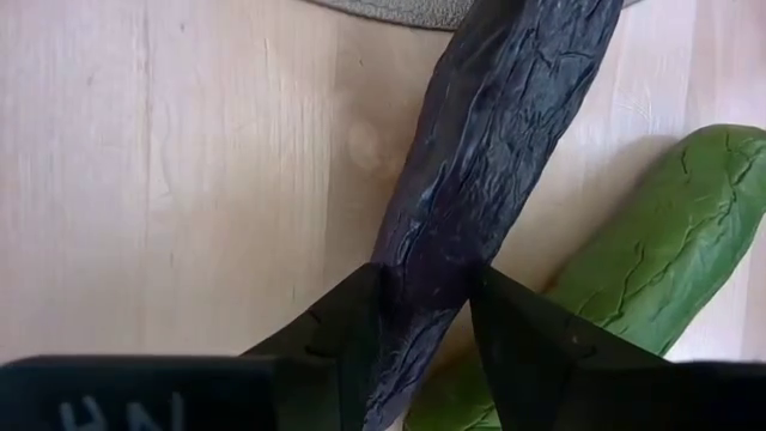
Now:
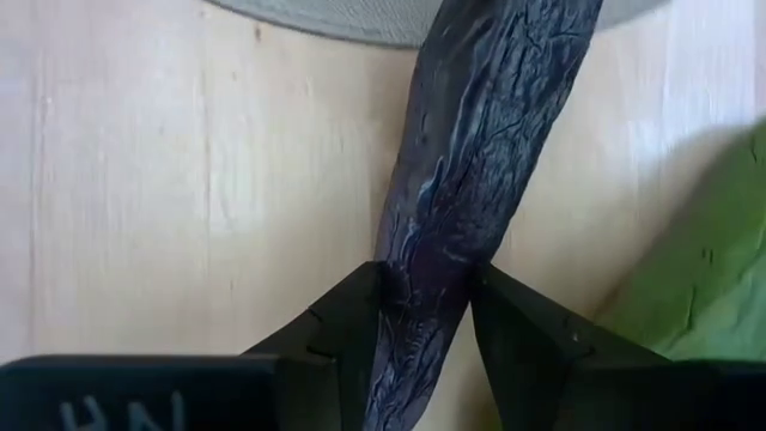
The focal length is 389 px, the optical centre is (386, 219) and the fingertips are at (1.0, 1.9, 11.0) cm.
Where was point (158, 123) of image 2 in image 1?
[87, 72]
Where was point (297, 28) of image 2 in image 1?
out of view
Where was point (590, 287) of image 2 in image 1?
[535, 273]
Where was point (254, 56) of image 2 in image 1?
[207, 9]
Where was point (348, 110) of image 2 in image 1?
[312, 80]
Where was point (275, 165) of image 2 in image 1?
[227, 132]
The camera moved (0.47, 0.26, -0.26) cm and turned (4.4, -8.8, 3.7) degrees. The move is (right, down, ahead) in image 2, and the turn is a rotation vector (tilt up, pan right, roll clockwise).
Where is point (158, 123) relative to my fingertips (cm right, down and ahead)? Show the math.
Match in image 1: (87, 72)
Lens distortion: small
Corrected for the turn = (87, 72) rotated by (-4.4, 8.8, -3.7) degrees = (171, 133)
Disparity in x = 171 − 158 = 13 px
Pixels from centre = 171 − 386 = -215 px
Depth = (focal length × move right − pixels from centre × move ahead) ÷ disparity = (389 × 0.47 − (-215) × (-0.26)) ÷ 13 = (182.83 − 55.9) ÷ 13 = 126.93 ÷ 13 = 9.8 cm
Right of the camera = (x − centre x) × depth ÷ focal length = (158 − 386) × 9.8 ÷ 389 = -5.7 cm
Down from the camera = (y − centre y) × depth ÷ focal length = (123 − 219) × 9.8 ÷ 389 = -2.4 cm
Offset = (right, down, depth) − fingertips = (-5.7, -2.4, 9.8) − (1.0, 1.9, 11.0) = (-6.7, -4.3, -1.2) cm
Between the fingers? no
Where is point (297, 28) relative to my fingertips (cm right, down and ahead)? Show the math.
Match in image 1: out of view, so can't triangulate
Depth by eye ≈ 10.5 cm
Right of the camera = (x − centre x) × depth ÷ focal length = (297 − 386) × 10.5 ÷ 389 = -2.4 cm
Down from the camera = (y − centre y) × depth ÷ focal length = (28 − 219) × 10.5 ÷ 389 = -5.2 cm
Offset = (right, down, depth) − fingertips = (-2.4, -5.2, 10.5) − (1.0, 1.9, 11.0) = (-3.4, -7.1, -0.5) cm
Between the fingers? no
